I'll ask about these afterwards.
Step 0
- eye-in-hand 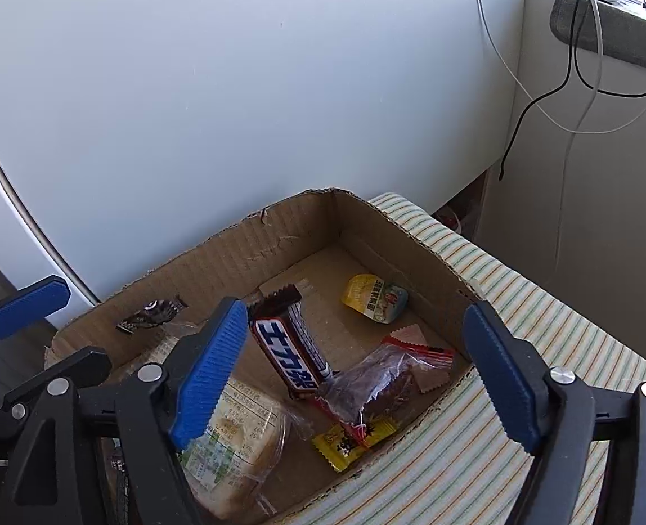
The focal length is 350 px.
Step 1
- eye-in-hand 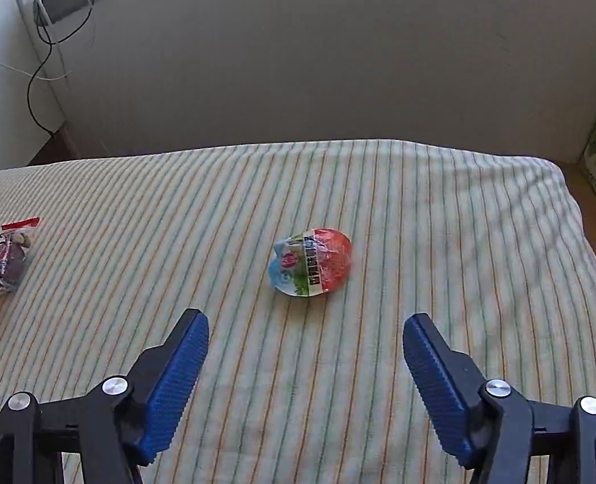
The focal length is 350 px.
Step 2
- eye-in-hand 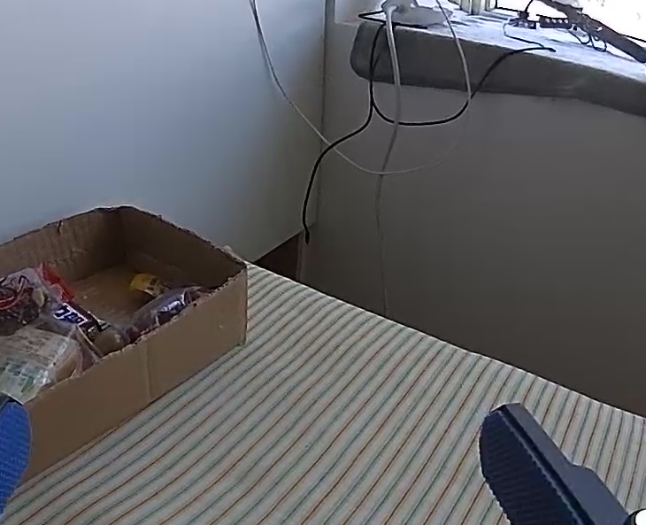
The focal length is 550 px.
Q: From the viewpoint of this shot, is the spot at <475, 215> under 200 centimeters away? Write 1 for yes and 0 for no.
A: 1
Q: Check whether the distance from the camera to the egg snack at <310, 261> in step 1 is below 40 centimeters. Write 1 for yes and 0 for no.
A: 1
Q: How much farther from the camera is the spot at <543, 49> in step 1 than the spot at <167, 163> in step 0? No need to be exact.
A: 21 centimeters
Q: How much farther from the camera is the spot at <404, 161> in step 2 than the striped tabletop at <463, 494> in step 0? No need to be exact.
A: 56 centimeters
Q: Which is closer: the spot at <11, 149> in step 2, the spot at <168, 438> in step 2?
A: The spot at <168, 438> in step 2
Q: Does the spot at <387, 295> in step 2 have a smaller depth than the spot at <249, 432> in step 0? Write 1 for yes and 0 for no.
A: 0
